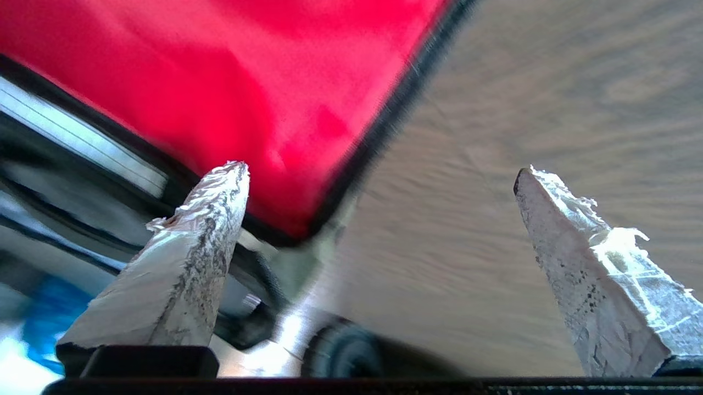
**Question:** Which object, pixel (374,355) or pixel (587,189), has more distance to the camera?
**Answer:** pixel (374,355)

**Question:** What distance is there between pixel (347,328) and pixel (394,361) in centimetres? Leave out the unit.
**Answer:** 10.0

**Question:** Camera-to-pixel (394,361) range in centimetres? Leave out the unit.
**Answer:** 58.2

